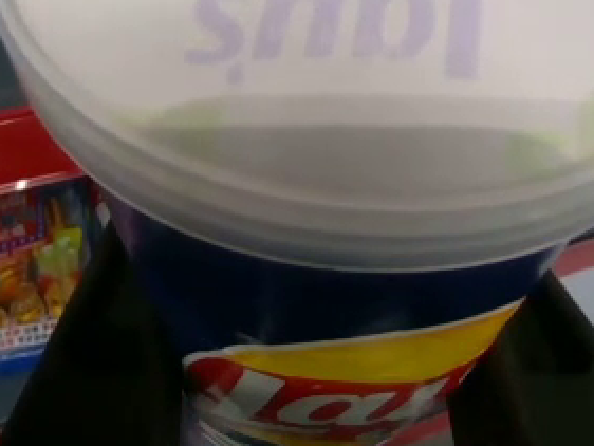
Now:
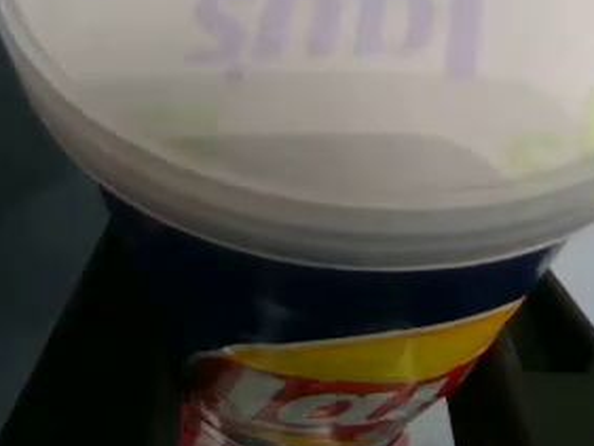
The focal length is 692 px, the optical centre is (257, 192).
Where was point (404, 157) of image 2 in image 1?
moved
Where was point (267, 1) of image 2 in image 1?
moved
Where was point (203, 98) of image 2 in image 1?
moved
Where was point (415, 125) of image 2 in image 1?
moved
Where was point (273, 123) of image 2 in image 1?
moved
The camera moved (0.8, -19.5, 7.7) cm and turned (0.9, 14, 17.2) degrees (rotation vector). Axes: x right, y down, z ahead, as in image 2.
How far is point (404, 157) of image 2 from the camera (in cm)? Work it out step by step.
In image 1: it moved, so can't triangulate
Estimated depth ≈ 5.2 cm
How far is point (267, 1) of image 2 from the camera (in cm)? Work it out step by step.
In image 1: it moved, so can't triangulate
Estimated depth ≈ 5.8 cm
